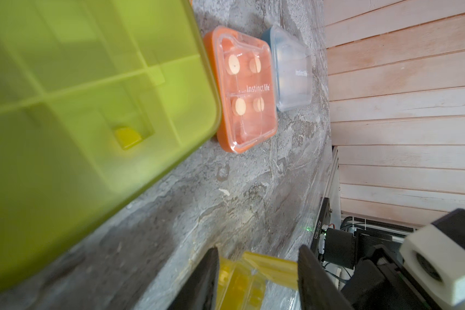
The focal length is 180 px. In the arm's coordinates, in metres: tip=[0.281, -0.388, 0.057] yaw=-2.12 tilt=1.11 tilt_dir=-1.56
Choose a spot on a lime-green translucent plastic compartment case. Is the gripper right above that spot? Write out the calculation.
Lime-green translucent plastic compartment case: at (110, 107)
Spot straight below the gripper: (202, 236)
Offset right in the image ≈ -0.059 m
Offset up in the image ≈ 0.061 m
Image right, in the arm's axes = (cos(yaw), sin(yaw)) = (cos(-2.12), sin(-2.12)) = (-0.522, -0.853)
Image up, in the arm's axes = (-sin(yaw), cos(yaw)) = (0.853, -0.522)
Move = offset right × image right + offset up × image up = -0.059 × (-0.522, -0.853) + 0.061 × (0.853, -0.522) = (0.083, 0.018) m
Target = tip + move = (0.281, -0.388) + (0.083, 0.018) = (0.364, -0.370) m
Length of the move = √(0.083² + 0.018²) = 0.085 m
Lined up (within 0.02 m)? 0.085 ≥ 0.02, so no
